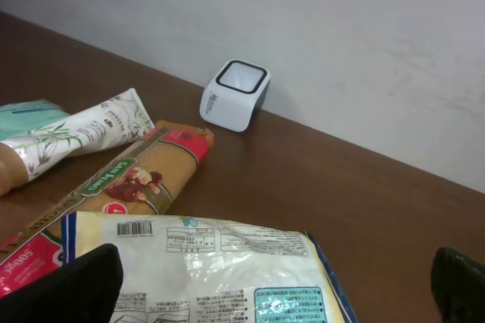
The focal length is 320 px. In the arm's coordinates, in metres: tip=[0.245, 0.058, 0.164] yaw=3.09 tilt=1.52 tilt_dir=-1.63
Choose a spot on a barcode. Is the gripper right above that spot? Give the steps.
Barcode: pixel (134, 228)
Where the gripper would land: below the image
Gap right in the image ~ -0.084 m
Gap up in the image ~ 0.120 m
Image right, in the arm's axes = (cos(yaw), sin(yaw)) = (cos(3.09), sin(3.09)) = (-0.999, 0.052)
Image up, in the arm's axes = (-sin(yaw), cos(yaw)) = (-0.052, -0.999)
Move = gap right * image right + gap up * image up = -0.084 * (-0.999, 0.052) + 0.120 * (-0.052, -0.999) = (0.078, -0.124) m
Target = tip + move = (0.245, 0.058) + (0.078, -0.124) = (0.323, -0.066) m
Distance to move = sqrt(0.078**2 + (-0.124)**2) = 0.146 m
Lined up (within 0.02 m)? 0.146 >= 0.02, so no
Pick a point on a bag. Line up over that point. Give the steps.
Bag: pixel (211, 264)
Where the gripper would land: below the image
Gap right in the image ~ -0.020 m
Gap up in the image ~ 0.114 m
Image right, in the arm's axes = (cos(yaw), sin(yaw)) = (cos(3.09), sin(3.09)) = (-0.999, 0.052)
Image up, in the arm's axes = (-sin(yaw), cos(yaw)) = (-0.052, -0.999)
Move = gap right * image right + gap up * image up = -0.020 * (-0.999, 0.052) + 0.114 * (-0.052, -0.999) = (0.014, -0.115) m
Target = tip + move = (0.245, 0.058) + (0.014, -0.115) = (0.259, -0.057) m
Distance to move = sqrt(0.014**2 + (-0.115)**2) = 0.116 m
Lined up before moving (within 0.02 m)? 0.116 >= 0.02, so no
